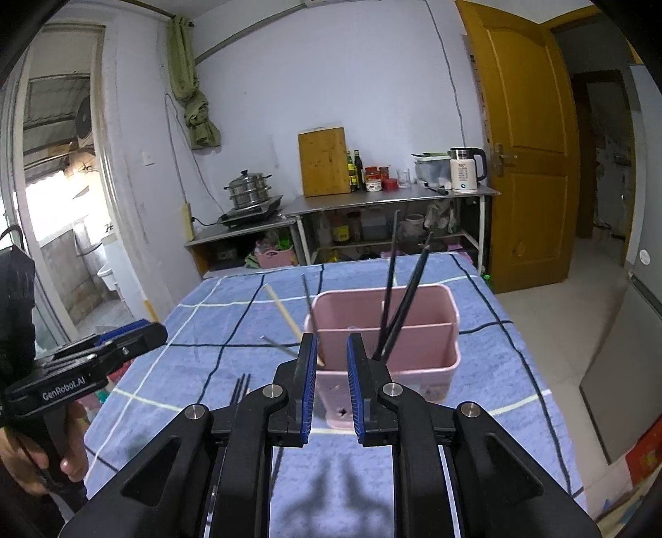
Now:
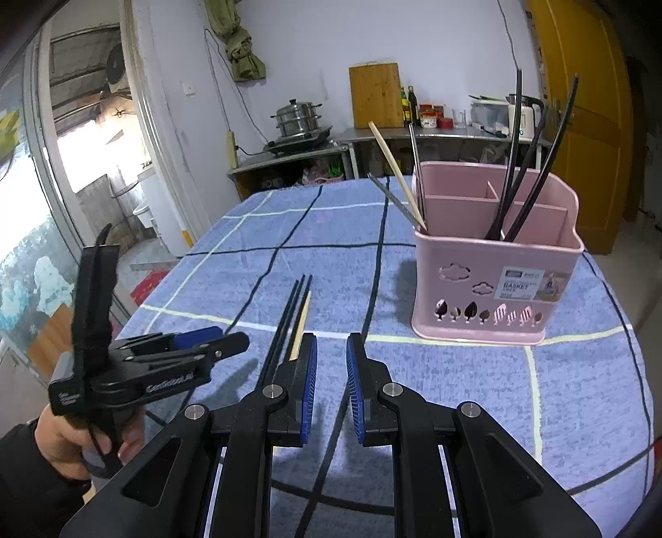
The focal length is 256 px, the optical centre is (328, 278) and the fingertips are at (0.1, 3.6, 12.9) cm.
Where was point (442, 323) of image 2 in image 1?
[346, 419]
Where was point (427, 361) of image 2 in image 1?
[335, 448]
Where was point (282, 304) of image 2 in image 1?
[228, 400]
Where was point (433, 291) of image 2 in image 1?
[332, 401]
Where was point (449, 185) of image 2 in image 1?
[344, 313]
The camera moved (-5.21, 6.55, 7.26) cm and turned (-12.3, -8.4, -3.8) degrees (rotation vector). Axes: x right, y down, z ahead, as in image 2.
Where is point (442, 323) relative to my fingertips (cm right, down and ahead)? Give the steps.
Same point in image 1: (346, 419)
Lens distortion: too large to triangulate
Depth by eye ≈ 21.5 cm
Right of the camera ≈ 10.4 cm
Down from the camera ≈ 4.1 cm
From the fingertips = (right, down, depth) − fingertips = (10.4, 4.1, 21.5) − (0.1, 3.6, 12.9) = (10.3, 0.5, 8.6) cm
Would closing now pinch that exact spot? no
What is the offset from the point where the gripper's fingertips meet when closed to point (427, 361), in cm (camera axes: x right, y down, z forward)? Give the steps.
Same point in image 1: (335, 448)
Lens distortion: too large to triangulate
Depth by eye ≈ 20.6 cm
Right of the camera ≈ 8.7 cm
Down from the camera ≈ 7.4 cm
From the fingertips = (right, down, depth) − fingertips = (8.7, 7.4, 20.6) − (0.1, 3.6, 12.9) = (8.6, 3.8, 7.7) cm
Would closing now pinch that exact spot? no
